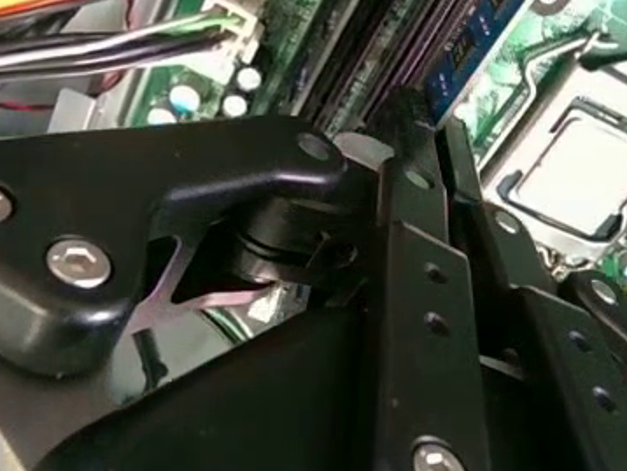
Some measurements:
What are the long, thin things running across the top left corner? Several coloured wires
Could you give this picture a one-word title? Electronics
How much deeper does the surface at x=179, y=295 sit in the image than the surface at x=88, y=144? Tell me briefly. About 2.1 cm.
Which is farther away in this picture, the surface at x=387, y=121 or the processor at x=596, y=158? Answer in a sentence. The more distant is the processor at x=596, y=158.
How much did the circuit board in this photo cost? The photo doesn't show what the board cost, so I can't tell.
